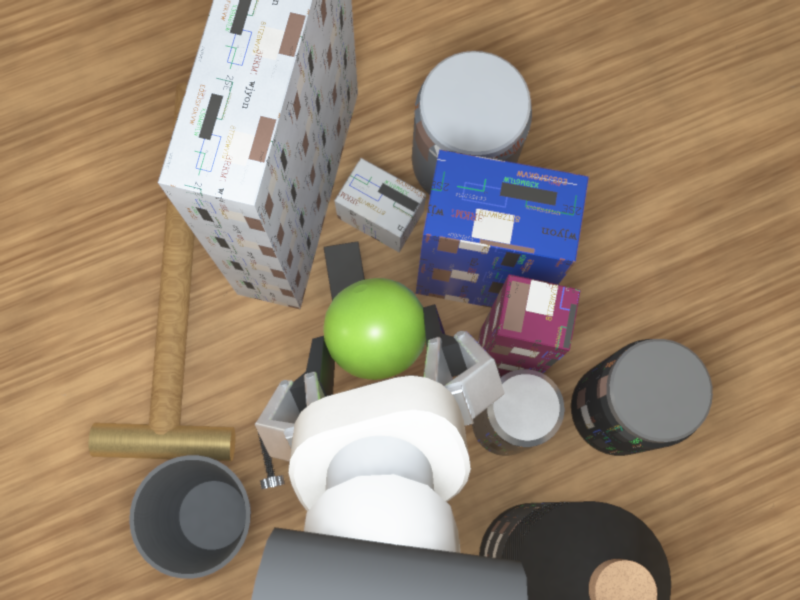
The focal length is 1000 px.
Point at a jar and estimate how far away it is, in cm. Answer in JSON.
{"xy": [470, 112], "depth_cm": 73.1}
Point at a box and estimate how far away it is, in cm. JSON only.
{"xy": [529, 325], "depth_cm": 62.2}
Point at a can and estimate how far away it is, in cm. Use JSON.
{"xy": [520, 414], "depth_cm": 68.0}
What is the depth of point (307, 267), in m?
0.810
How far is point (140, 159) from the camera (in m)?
0.854
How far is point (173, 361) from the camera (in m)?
0.795
